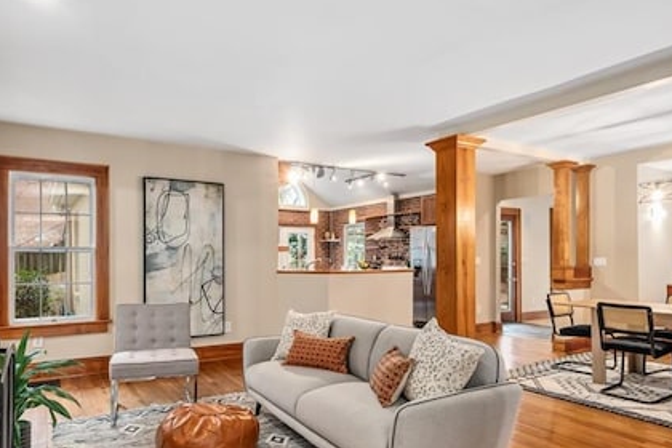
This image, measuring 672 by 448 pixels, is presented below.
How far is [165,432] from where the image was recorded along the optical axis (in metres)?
2.53

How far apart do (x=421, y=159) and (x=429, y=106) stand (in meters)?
2.30

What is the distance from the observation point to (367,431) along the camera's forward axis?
2.19 m

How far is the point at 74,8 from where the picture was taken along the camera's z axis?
8.19 feet

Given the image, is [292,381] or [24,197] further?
[24,197]

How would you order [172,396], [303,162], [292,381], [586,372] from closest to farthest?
[292,381] → [172,396] → [586,372] → [303,162]

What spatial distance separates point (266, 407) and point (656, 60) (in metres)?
3.50

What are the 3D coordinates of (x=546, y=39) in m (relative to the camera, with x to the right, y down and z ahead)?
(1.25, -1.10, 3.02)

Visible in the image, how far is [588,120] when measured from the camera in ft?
15.6

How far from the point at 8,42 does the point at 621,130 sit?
5436 mm

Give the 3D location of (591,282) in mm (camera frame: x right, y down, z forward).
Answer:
(3357, 795, 6501)

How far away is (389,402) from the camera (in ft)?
7.98

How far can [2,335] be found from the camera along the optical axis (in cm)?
426

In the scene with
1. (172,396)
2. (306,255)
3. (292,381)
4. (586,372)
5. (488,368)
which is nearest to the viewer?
(488,368)

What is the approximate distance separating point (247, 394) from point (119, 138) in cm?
307

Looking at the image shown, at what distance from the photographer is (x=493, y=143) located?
17.1 ft

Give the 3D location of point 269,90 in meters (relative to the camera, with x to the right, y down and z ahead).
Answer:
(-0.53, -1.03, 3.76)

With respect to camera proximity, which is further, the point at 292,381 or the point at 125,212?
the point at 125,212

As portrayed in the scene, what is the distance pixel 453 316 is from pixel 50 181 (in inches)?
168

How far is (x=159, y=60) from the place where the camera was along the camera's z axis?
315 centimetres

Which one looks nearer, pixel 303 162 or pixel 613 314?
pixel 613 314

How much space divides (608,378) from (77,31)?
5307 millimetres

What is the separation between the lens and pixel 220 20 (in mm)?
2662
